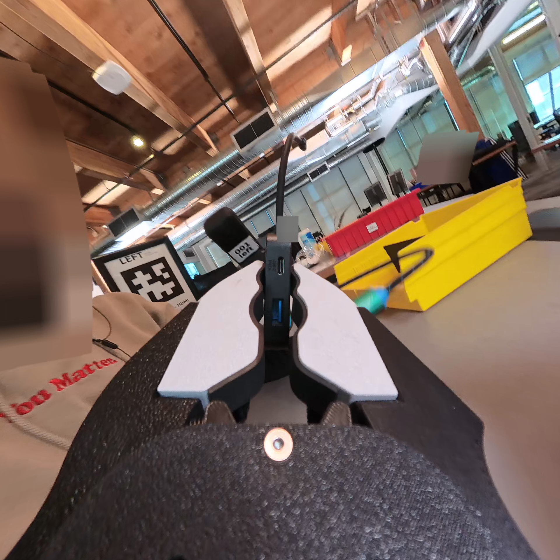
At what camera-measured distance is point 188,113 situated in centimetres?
352.1

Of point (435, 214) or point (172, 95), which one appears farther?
point (172, 95)

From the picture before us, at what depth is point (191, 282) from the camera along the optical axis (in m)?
0.894

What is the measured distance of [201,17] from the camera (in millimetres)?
2419

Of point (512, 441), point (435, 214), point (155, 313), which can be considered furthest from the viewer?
point (435, 214)

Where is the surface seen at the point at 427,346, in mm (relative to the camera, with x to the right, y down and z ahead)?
(176, 80, 281)

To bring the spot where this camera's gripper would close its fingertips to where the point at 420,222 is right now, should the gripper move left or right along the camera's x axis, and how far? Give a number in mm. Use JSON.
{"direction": "right", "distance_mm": 353}

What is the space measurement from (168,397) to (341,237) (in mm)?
1021

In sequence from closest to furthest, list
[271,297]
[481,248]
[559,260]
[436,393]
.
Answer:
[436,393] → [271,297] → [559,260] → [481,248]

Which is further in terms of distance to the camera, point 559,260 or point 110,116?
point 110,116

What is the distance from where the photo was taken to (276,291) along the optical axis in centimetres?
11.8

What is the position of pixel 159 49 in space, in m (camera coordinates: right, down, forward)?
(-1.282, -2.454, 2.497)

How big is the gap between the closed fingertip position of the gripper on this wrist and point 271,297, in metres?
0.031

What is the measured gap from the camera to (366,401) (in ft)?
0.204

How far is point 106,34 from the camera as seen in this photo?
7.090 feet

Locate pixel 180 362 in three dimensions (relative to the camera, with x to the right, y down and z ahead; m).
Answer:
(-0.030, 0.025, 0.070)

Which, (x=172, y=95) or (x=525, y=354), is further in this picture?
(x=172, y=95)

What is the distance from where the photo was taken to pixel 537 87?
4041 millimetres

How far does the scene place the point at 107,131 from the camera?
10.098 feet

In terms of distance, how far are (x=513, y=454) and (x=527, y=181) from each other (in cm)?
606.7

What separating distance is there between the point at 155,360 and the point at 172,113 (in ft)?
12.363

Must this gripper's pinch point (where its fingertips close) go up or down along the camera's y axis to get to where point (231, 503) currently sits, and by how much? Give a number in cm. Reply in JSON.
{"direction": "down", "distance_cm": 4.8}

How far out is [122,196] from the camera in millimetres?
4494

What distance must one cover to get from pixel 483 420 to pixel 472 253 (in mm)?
294

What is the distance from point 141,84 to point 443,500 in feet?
11.551

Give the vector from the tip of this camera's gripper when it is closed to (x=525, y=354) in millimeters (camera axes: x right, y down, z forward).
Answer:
(216, 73, 61)

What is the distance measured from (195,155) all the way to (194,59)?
1.781 metres
